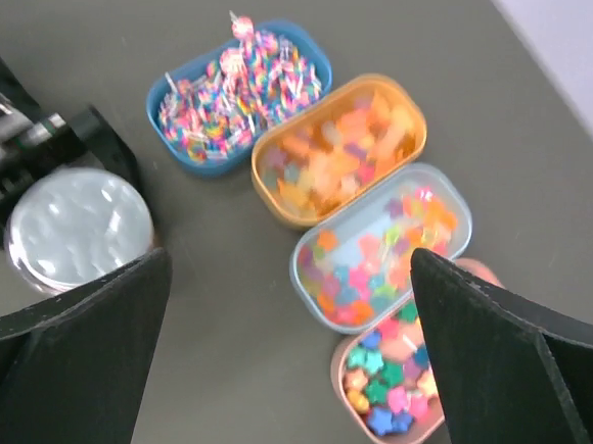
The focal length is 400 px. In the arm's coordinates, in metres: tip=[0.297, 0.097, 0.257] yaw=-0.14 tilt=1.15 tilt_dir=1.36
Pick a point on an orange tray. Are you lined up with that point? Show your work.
Orange tray: pixel (339, 102)
Where the gripper would land, going straight down: (248, 295)
Error right in the image ≈ 0.086 m
Error up in the image ≈ 0.199 m
Image right, in the arm's axes = (cos(yaw), sin(yaw)) = (cos(-0.14), sin(-0.14)) = (0.990, -0.140)
Image up, in the arm's axes = (-sin(yaw), cos(yaw)) = (0.140, 0.990)
Move = error right × image right + error up × image up = 0.086 × (0.990, -0.140) + 0.199 × (0.140, 0.990) = (0.113, 0.185) m
Target = tip + move = (0.297, 0.097) + (0.113, 0.185) = (0.410, 0.282) m
Distance to move = √(0.113² + 0.185²) = 0.217 m
Lined up (within 0.02 m)? 0.217 ≥ 0.02, so no
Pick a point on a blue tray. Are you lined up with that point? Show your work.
Blue tray: pixel (192, 69)
Where the gripper would land, going straight down: (248, 295)
Error right in the image ≈ -0.067 m
Error up in the image ≈ 0.217 m
Image right, in the arm's axes = (cos(yaw), sin(yaw)) = (cos(-0.14), sin(-0.14)) = (0.990, -0.140)
Image up, in the arm's axes = (-sin(yaw), cos(yaw)) = (0.140, 0.990)
Move = error right × image right + error up × image up = -0.067 × (0.990, -0.140) + 0.217 × (0.140, 0.990) = (-0.036, 0.224) m
Target = tip + move = (0.297, 0.097) + (-0.036, 0.224) = (0.261, 0.321) m
Distance to move = √((-0.036)² + 0.224²) = 0.227 m
Lined up (within 0.02 m)? 0.227 ≥ 0.02, so no
